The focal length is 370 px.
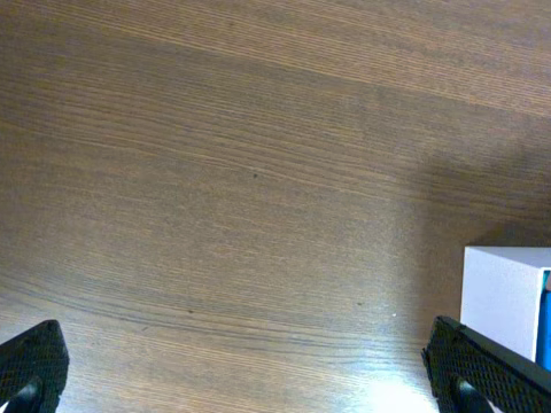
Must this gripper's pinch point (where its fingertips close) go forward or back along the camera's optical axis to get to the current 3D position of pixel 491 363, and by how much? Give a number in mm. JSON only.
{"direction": "back", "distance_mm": 21}

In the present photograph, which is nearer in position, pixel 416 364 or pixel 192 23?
pixel 192 23

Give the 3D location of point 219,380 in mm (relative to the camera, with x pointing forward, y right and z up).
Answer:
(362, -55, -171)

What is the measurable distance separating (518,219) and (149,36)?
1.291ft

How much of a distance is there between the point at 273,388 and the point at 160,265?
0.165 metres

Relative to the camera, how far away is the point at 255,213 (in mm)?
355

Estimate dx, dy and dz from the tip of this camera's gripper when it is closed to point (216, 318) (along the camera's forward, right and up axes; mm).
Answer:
(264, -50, -75)

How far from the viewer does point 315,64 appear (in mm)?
352

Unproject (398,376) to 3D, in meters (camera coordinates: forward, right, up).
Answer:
(0.376, 0.122, -0.169)

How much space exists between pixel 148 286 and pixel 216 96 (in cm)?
19.2

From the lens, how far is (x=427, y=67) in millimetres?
360

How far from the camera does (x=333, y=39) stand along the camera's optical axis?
0.352 m

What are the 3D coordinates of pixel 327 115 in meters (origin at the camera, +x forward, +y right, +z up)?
(0.356, 0.048, 0.086)

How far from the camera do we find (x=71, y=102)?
336mm

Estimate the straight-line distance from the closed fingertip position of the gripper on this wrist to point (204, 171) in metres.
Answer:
0.270

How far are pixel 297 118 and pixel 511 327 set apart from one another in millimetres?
248

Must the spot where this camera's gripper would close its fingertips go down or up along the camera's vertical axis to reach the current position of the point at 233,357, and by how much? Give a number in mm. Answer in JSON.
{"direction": "down", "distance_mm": 114}

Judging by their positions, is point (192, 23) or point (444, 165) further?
point (444, 165)

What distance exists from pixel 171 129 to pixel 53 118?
4.40 inches

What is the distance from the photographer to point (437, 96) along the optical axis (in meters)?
0.363

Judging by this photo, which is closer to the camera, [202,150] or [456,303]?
[202,150]

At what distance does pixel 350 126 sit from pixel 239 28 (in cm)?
13.9

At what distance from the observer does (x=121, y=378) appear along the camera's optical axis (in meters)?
0.354

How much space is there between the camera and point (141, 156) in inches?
13.54

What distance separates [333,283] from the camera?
1.199 ft
